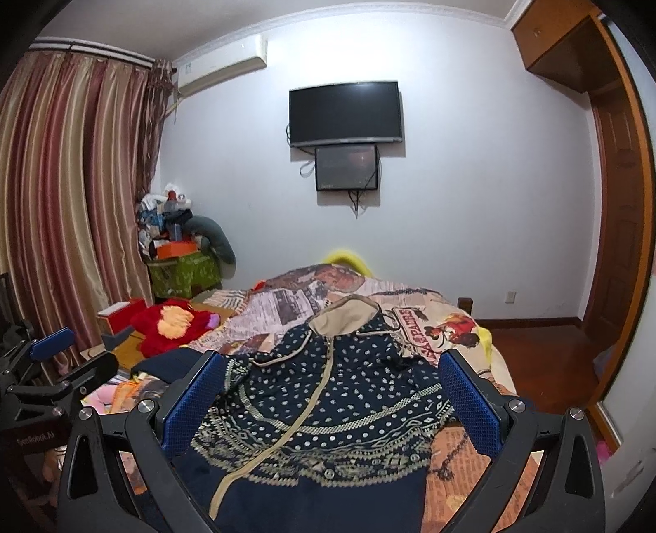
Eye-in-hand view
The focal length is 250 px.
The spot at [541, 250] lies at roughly 1.39 m from the camera.
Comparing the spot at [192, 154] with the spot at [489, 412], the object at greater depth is the spot at [192, 154].
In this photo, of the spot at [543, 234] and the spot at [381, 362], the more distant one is the spot at [543, 234].
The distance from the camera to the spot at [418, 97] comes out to 1.35 m.
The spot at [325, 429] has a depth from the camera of 0.36 m.
